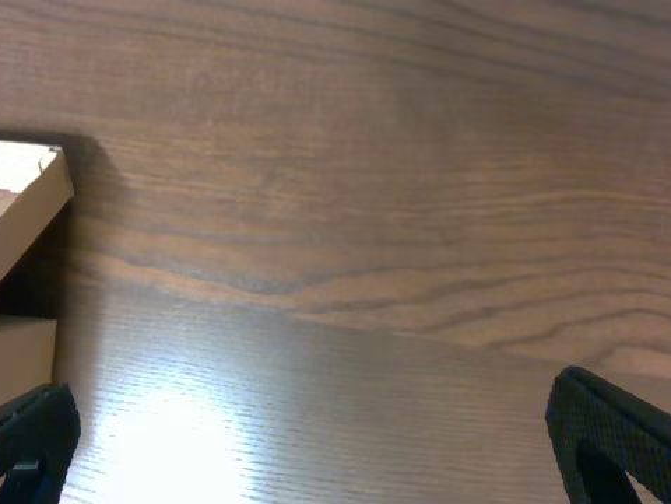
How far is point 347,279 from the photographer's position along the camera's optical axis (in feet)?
1.095

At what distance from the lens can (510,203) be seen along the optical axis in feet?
1.104

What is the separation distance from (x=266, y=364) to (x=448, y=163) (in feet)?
0.651

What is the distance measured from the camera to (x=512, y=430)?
33.0 cm

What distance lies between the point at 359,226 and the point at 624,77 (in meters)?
0.218

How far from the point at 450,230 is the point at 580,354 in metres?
0.125

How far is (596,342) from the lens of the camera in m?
0.333

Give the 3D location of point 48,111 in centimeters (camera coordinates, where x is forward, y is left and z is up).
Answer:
(33.7, 22.6, 11.1)

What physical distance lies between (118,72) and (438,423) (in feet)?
1.171

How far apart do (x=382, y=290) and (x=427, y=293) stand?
0.032m

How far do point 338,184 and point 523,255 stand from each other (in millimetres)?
142

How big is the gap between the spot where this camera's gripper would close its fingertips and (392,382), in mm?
249

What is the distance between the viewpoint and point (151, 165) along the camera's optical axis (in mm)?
336

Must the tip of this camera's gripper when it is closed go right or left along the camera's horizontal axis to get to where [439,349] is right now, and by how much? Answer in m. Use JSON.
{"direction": "right", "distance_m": 0.082}

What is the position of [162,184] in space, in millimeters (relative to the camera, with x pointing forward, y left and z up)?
(336, 132, 52)

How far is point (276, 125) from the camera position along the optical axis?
1.109ft

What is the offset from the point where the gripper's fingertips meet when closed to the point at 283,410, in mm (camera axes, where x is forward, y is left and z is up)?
(235, 31, -82)

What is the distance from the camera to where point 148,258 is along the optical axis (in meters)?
0.334

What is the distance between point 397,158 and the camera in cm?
33.8

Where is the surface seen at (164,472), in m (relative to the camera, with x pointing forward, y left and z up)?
(0.328, 0.128, -0.164)

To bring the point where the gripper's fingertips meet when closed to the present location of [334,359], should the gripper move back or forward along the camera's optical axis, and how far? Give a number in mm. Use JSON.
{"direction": "forward", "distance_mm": 237}

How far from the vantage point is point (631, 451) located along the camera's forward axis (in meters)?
0.074
